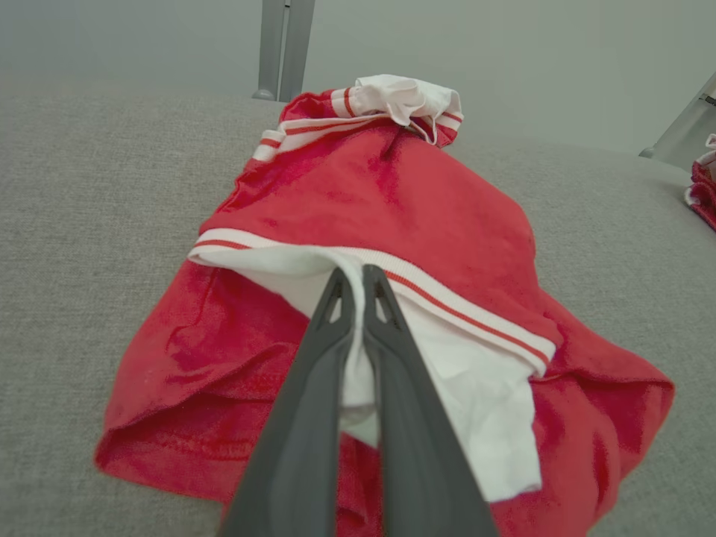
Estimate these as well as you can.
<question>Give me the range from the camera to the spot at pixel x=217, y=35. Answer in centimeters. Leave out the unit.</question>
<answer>53</answer>
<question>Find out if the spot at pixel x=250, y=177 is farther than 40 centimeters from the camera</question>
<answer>No.</answer>
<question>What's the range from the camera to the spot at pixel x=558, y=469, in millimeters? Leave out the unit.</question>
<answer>125</answer>
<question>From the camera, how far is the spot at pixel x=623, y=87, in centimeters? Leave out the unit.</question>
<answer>78</answer>
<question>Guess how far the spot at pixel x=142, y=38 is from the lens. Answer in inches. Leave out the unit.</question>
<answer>20</answer>
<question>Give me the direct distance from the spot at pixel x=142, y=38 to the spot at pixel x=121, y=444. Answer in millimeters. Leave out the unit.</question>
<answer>614</answer>
